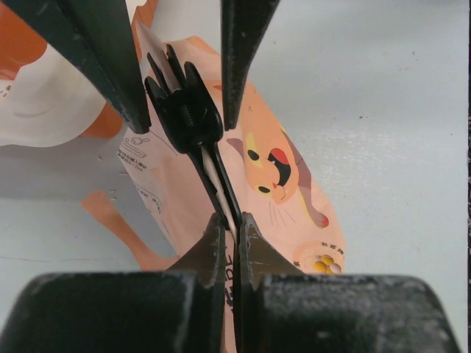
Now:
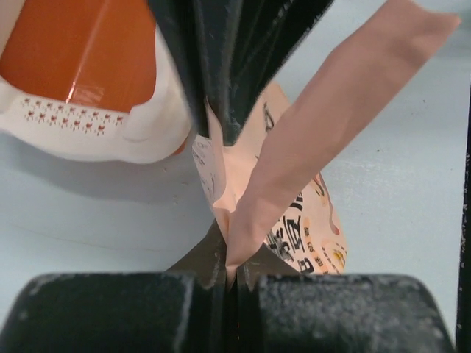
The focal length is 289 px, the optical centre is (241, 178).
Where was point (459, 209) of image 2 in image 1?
[464, 183]
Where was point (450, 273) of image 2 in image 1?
[457, 263]
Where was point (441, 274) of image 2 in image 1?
[446, 265]
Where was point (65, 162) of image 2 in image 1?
out of view
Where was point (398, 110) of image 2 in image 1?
[383, 66]
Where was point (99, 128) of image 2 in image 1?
out of view
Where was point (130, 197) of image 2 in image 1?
[58, 195]
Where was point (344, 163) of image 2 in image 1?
[320, 135]
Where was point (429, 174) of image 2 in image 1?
[425, 142]
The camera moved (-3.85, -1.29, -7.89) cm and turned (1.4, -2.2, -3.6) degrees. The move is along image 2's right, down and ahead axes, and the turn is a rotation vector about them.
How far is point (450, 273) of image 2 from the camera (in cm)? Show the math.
Match in image 1: (457, 263)
Lens distortion: small
Without the rotation = (457, 263) rotated by (-1.4, 2.2, 3.6) degrees = (470, 288)
Disparity in x = 470 - 450 = 20 px
Pixels from centre = 470 - 241 = 229 px
Depth = (focal length · move right - pixels from centre · move ahead) / disparity = (289 · (-3.85) - 229 · (-7.89)) / 20 = (-1112.65 - (-1806.81)) / 20 = 694.16 / 20 = 34.7 cm
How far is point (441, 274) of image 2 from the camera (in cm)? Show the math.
Match in image 1: (446, 265)
Lens distortion: small
Without the rotation = (446, 265) rotated by (-1.4, 2.2, 3.6) degrees = (459, 289)
Disparity in x = 459 - 441 = 18 px
Pixels from centre = 459 - 241 = 218 px
Depth = (focal length · move right - pixels from centre · move ahead) / disparity = (289 · (-3.85) - 218 · (-7.89)) / 18 = (-1112.65 - (-1720.02)) / 18 = 607.37 / 18 = 33.7 cm
